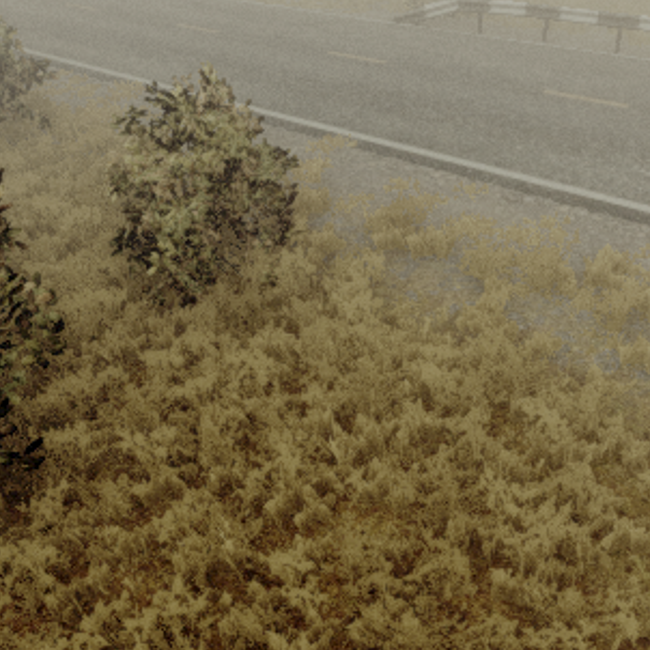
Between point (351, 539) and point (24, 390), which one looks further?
point (24, 390)

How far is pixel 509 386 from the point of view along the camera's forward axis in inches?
282

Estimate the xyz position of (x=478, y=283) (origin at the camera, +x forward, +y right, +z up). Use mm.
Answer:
(8998, 2043, 518)

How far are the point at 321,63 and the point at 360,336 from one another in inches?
432

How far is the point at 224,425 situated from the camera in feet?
23.6

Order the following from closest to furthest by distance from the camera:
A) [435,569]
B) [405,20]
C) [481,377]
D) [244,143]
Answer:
[435,569] < [481,377] < [244,143] < [405,20]

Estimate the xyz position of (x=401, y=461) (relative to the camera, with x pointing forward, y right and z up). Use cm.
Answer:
(673, 78, -138)

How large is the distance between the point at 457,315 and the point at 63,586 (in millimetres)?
5289

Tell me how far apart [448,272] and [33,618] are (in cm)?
628

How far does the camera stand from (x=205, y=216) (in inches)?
352

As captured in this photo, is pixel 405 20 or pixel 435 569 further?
pixel 405 20

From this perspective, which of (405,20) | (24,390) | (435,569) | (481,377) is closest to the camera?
(435,569)

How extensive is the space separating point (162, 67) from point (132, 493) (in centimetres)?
1374

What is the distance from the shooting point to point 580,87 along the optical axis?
1423 cm

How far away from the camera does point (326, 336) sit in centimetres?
784

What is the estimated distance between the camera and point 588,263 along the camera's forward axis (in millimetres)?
8381

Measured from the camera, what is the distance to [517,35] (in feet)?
62.2

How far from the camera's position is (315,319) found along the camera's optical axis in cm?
852

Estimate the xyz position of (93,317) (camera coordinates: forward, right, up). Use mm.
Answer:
(8498, -2713, 42)

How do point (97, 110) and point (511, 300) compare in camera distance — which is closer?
point (511, 300)

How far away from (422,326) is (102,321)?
3.87m

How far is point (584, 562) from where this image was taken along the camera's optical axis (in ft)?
17.9

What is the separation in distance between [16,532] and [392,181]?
26.0 ft
